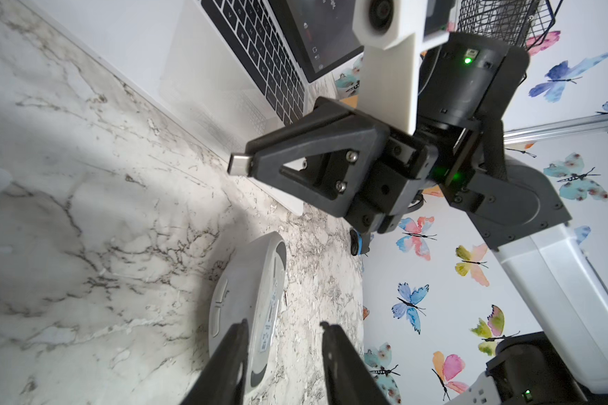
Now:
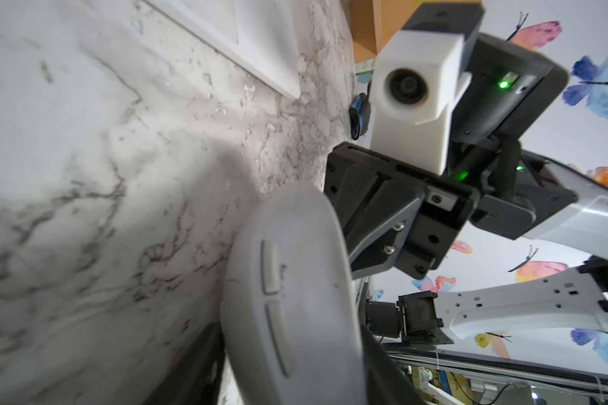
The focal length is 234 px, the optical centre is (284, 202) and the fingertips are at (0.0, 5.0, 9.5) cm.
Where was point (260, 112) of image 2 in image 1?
[276, 218]
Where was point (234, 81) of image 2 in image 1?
[267, 202]
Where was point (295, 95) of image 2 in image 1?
[299, 213]
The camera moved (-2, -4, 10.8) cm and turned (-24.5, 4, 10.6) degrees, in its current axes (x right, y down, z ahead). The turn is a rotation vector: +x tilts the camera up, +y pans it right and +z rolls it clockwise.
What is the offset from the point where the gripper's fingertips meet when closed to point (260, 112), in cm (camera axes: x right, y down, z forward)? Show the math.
Same point in image 1: (276, 218)
Lens distortion: small
Corrected for the turn = (276, 218) rotated by (24.5, -4, -10.6) degrees = (252, 117)
Disparity in x = 252 - 260 = -8 px, too small to triangulate
Depth by eye ≈ 14.8 cm
Right of the camera ≈ -1.6 cm
Down from the camera ≈ -5.3 cm
From the fingertips = (right, down, depth) - fingertips = (-1.6, -5.3, 14.8) - (0.0, 5.0, 9.5) = (-1.6, -10.3, 5.3) cm
Between the fingers? no
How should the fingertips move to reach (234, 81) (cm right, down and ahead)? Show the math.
Same point in image 1: (267, 202)
Lens distortion: small, but non-square pixels can throw off triangulation
Depth by eye ≈ 12.4 cm
Right of the camera ≈ -2.7 cm
Down from the camera ≈ -6.0 cm
From the fingertips = (right, down, depth) - fingertips = (-2.7, -6.0, 12.4) - (0.0, 5.0, 9.5) = (-2.7, -11.0, 2.9) cm
Between the fingers? no
